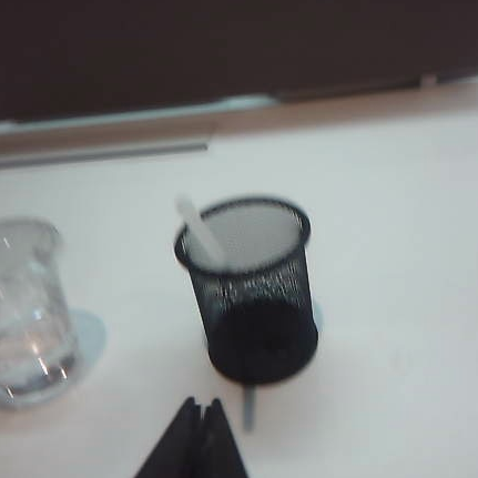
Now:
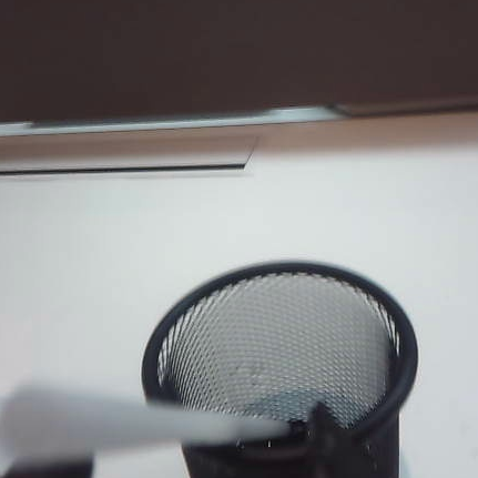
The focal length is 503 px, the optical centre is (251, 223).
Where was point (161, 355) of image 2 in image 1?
[183, 243]
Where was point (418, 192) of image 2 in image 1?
[336, 157]
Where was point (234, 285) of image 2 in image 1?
[215, 212]
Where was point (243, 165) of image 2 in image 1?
[206, 146]
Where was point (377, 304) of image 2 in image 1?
[293, 212]
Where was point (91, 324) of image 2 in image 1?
[113, 262]
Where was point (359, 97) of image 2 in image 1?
[293, 85]
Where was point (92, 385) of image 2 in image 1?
[124, 295]
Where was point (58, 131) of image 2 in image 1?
[44, 126]
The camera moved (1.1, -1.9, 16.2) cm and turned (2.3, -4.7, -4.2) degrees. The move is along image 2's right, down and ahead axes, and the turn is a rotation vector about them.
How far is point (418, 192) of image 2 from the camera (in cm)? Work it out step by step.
Match in image 1: (336, 157)
Lens distortion: small
Without the rotation = (336, 157) rotated by (-2.3, 4.7, 4.2) degrees = (383, 184)
Shift in x = 383 - 418 = -35 px
Pixels from centre = 383 - 251 = 132 px
Depth = (focal length × move right - pixels from centre × move ahead) / shift = (503 × 1.1 - 132 × 16.2) / (-35) = (553.3 - 2138.4) / (-35) = -1585.1 / (-35) = 45.3 cm
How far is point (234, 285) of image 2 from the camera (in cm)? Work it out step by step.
Match in image 1: (215, 212)
Lens distortion: small
Without the rotation = (215, 212) rotated by (-2.3, 4.7, 4.2) degrees = (256, 231)
Shift in y = 231 - 285 = -54 px
Pixels from centre = 231 - 223 = 8 px
Depth = (focal length × move down - pixels from centre × move ahead) / shift = (503 × (-1.9) - 8 × 16.2) / (-54) = (-955.7 - 129.6) / (-54) = -1085.3 / (-54) = 20.1 cm
